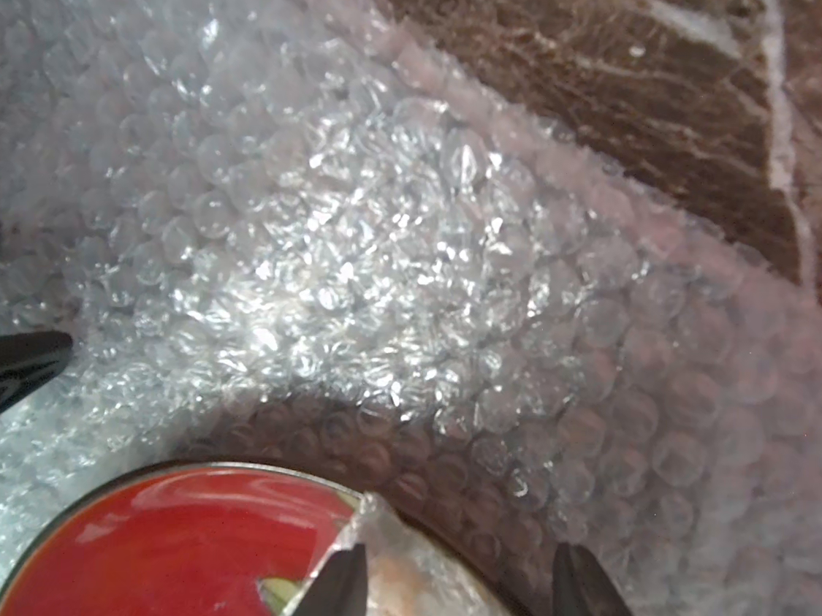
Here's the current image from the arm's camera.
1. Which way and how far, horizontally and vertically, to line the fingers up with the dark red flowered dinner plate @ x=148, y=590? Give it in m.
left 0.068 m, then down 0.016 m
2. How far away from the fingertips is the bubble wrap @ x=353, y=282? Give it in m.
0.062 m
3. How far ahead of the fingertips, in the direction they point, is the dark red flowered dinner plate? Give it in m.
0.008 m
